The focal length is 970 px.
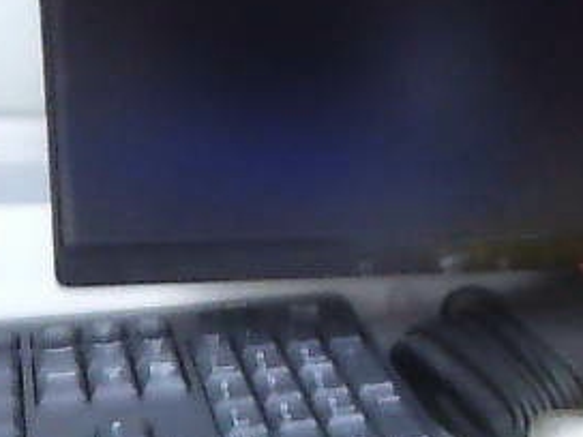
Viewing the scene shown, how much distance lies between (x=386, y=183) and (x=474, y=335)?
102mm

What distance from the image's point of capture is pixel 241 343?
0.41 metres

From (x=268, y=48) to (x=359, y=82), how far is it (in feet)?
0.11

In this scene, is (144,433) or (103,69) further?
(144,433)

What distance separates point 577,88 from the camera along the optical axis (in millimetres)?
342

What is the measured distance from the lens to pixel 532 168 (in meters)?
0.35

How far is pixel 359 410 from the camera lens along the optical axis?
370 mm

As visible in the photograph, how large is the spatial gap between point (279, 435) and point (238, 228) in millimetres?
78

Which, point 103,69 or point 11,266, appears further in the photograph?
point 11,266

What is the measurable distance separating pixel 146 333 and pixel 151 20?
15.6 centimetres

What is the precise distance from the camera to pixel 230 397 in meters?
0.37

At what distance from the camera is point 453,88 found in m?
0.33

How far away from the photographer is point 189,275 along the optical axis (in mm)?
341

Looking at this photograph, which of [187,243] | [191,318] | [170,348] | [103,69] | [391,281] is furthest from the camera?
[391,281]

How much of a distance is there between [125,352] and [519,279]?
0.20m

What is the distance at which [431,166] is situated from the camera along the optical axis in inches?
13.49

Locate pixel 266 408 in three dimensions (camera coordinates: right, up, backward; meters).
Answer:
(-0.009, -0.072, -0.365)

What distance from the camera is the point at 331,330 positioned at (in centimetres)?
42.6

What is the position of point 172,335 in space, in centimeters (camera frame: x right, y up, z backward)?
(-5.1, -5.0, -41.7)

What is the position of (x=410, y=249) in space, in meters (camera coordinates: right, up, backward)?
(0.044, -0.011, -0.354)

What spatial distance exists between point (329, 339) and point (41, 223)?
132 mm

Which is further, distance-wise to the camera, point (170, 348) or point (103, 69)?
point (170, 348)

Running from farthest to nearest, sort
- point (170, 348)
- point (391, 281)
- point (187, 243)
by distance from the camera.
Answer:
point (391, 281), point (170, 348), point (187, 243)
